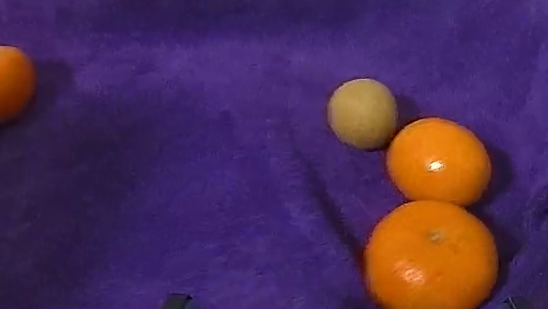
[request] Which image half, right or left, should the arm drop a lid in so it shares a side with the large orange near (432, 261)?
a. left b. right
[reply] b.
[request] If you were aiming the camera, would you swing it right or left to put the large orange near (432, 261) dead centre?
a. left b. right
[reply] b.
